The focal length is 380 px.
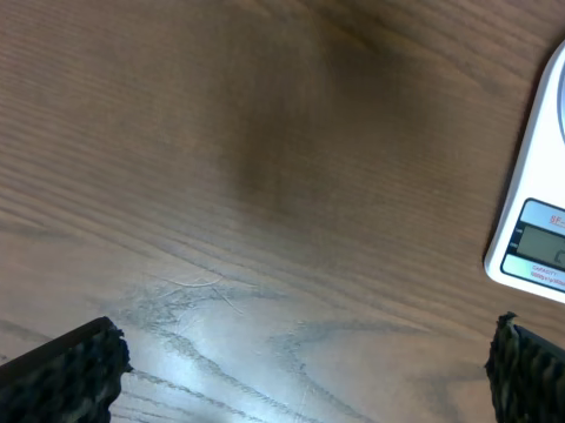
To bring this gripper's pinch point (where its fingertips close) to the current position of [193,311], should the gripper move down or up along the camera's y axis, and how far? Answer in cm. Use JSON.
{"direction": "down", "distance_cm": 3.3}

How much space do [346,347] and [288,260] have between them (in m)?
0.073

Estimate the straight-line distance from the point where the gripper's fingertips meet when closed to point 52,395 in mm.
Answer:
54

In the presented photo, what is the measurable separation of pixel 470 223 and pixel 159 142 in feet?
0.730

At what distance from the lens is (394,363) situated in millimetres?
262

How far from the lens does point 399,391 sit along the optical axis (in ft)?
0.860

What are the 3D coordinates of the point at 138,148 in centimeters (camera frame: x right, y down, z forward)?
(-9.4, -4.1, 25.8)

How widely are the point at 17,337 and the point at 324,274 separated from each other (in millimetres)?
200

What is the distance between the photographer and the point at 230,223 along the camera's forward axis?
0.259 meters

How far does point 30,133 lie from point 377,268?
9.63 inches

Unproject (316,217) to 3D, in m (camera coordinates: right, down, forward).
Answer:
(0.023, 0.004, 0.262)

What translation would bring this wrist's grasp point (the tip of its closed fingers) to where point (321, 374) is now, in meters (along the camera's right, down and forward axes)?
(0.021, 0.078, 0.165)

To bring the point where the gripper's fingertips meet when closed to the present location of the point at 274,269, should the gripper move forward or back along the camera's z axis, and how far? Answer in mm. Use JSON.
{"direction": "forward", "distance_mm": 165}

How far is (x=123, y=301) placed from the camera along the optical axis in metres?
0.256

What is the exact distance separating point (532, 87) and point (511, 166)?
62mm

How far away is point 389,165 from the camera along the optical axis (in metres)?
0.264

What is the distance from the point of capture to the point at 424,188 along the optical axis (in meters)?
0.265

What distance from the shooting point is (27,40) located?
0.256 metres

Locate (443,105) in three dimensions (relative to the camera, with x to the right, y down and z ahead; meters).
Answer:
(0.115, -0.076, 0.266)

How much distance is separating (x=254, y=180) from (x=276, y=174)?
1.5 cm

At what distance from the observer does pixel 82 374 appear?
8.4 centimetres

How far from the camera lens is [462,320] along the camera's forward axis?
265 millimetres
